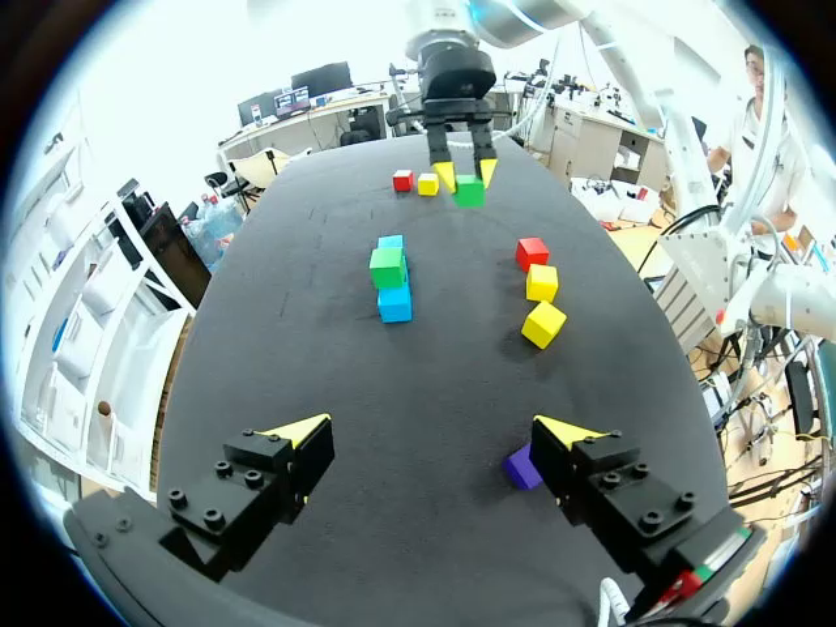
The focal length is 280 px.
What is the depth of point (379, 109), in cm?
184.3
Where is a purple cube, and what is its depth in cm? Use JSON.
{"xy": [517, 464], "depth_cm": 17.3}
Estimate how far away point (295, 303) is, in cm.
31.5
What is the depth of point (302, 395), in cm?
24.3
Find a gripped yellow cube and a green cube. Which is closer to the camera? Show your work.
Gripped yellow cube: pixel (427, 182), depth ≈ 42.9 cm
Green cube: pixel (387, 264), depth ≈ 25.8 cm
Depths: 25.8 < 42.9
Closer: green cube
